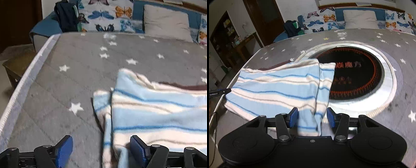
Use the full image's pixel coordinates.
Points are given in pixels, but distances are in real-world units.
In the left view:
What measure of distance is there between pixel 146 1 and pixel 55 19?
44.51 inches

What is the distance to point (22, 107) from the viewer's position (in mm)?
235

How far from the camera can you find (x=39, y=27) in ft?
3.709

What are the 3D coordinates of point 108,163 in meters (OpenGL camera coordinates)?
(0.006, -0.087, -0.157)

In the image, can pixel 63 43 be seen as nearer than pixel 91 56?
No

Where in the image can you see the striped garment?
(175,119)

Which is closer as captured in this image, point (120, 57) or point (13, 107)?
point (13, 107)

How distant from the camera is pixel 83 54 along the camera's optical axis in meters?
0.395

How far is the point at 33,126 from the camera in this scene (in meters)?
0.204

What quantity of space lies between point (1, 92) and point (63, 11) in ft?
3.116

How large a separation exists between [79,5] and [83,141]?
1.668m

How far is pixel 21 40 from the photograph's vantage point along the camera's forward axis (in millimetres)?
2149

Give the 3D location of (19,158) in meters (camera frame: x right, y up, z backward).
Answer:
(-0.052, -0.045, -0.079)

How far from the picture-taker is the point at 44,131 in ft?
0.653

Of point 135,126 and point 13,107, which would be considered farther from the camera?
point 13,107

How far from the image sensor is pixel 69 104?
244mm

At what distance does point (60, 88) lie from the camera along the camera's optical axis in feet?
0.911

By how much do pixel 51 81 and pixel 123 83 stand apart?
0.469ft
